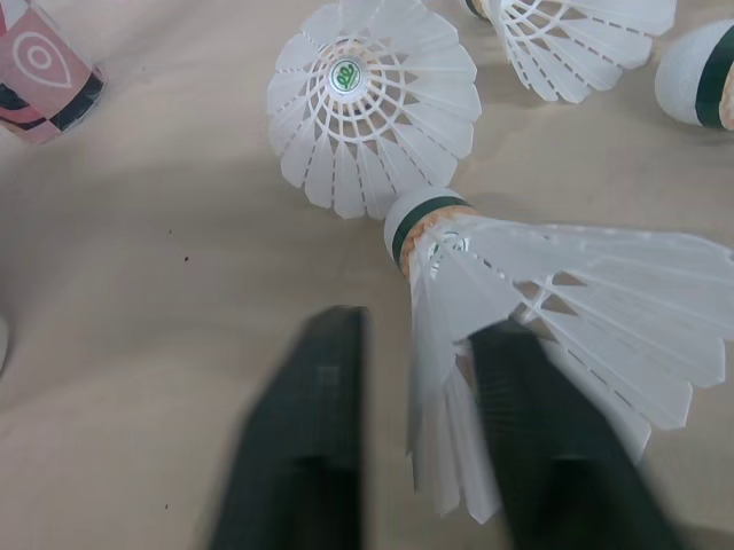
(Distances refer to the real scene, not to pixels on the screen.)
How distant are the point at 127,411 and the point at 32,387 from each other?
5.3 cm

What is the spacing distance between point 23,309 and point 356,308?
6.47 inches

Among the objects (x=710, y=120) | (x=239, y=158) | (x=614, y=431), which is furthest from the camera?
(x=239, y=158)

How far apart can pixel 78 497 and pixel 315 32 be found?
0.168 m

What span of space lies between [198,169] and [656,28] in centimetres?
19.1

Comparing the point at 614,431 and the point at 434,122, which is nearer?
the point at 614,431

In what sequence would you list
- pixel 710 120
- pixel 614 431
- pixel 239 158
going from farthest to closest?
pixel 239 158
pixel 710 120
pixel 614 431

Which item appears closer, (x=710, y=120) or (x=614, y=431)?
(x=614, y=431)

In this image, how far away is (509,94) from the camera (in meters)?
0.172

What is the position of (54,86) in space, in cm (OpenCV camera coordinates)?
(-17.9, -10.9, 25.5)

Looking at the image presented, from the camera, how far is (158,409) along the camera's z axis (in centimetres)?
14.1

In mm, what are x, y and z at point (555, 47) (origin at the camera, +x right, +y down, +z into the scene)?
(71, -86, 168)

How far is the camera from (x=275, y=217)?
6.99 inches

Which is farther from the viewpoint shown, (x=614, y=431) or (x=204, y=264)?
(x=204, y=264)

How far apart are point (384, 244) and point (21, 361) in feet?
0.503

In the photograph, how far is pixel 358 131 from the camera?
0.530 ft

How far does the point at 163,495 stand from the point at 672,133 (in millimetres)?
185

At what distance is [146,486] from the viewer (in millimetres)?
127

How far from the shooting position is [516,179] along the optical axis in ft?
0.490

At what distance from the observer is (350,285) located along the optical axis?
0.147 metres

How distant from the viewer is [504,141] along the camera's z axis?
161 mm

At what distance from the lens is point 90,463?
139 mm

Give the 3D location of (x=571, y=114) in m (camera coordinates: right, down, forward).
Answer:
(0.071, -0.056, 0.155)
